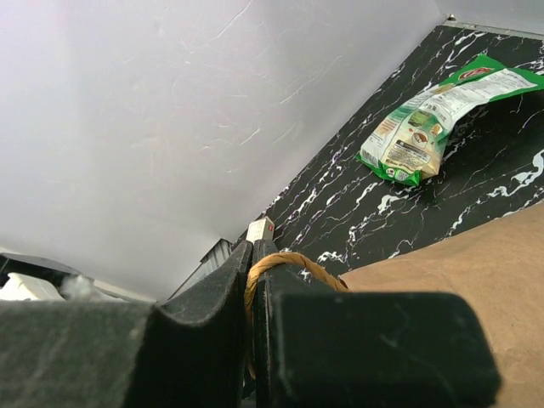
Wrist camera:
Question: In terms of depth, which comes first from the camera: pixel (117, 112) or pixel (202, 240)?
Answer: Pixel (117, 112).

Question: depth of pixel (352, 138) relative to pixel (189, 303), how much more
Roughly is fine.
Answer: About 65cm.

Question: What is the depth value of pixel (72, 48)? Roughly is fine.
Answer: About 58cm.

